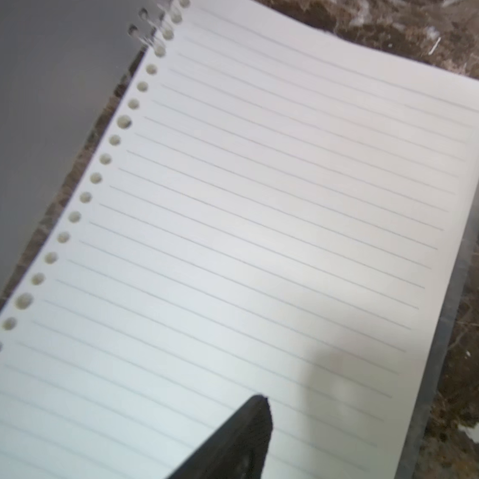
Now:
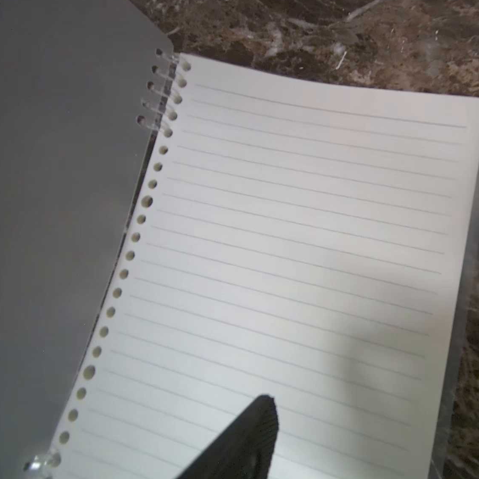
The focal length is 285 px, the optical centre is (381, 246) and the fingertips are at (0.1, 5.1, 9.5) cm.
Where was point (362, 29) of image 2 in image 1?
[458, 18]
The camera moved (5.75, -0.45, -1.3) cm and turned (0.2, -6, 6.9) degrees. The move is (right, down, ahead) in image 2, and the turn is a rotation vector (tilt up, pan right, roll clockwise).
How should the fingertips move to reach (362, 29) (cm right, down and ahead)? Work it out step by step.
In image 1: (458, 18)
Lens distortion: small
With the camera's turn undone = (458, 18) rotated by (-0.2, 6, -6.9) degrees = (462, 3)
Shift in x = 462 - 362 = 100 px
Pixels from centre = 462 - 381 = 81 px
Depth = (focal length * move right - pixels from centre * move ahead) / shift = (285 * 5.75 - 81 * (-1.3)) / 100 = (1638.75 - (-105.3)) / 100 = 1744.05 / 100 = 17.4 cm
Right of the camera ≈ -1.2 cm
Down from the camera ≈ -12.4 cm
From the fingertips = (right, down, depth) - fingertips = (-1.2, -12.4, 17.4) - (0.1, 5.1, 9.5) = (-1.3, -17.5, 7.9) cm
Would closing now pinch that exact spot? no
